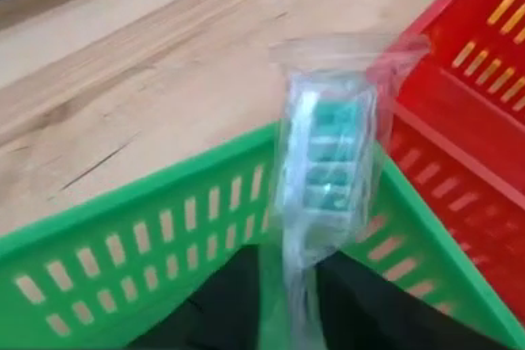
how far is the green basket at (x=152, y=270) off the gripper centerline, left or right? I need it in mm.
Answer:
left: 39 mm
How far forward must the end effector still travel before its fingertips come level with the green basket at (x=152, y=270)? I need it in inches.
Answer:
0.6 in
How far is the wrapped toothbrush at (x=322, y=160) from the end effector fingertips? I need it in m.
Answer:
0.028 m
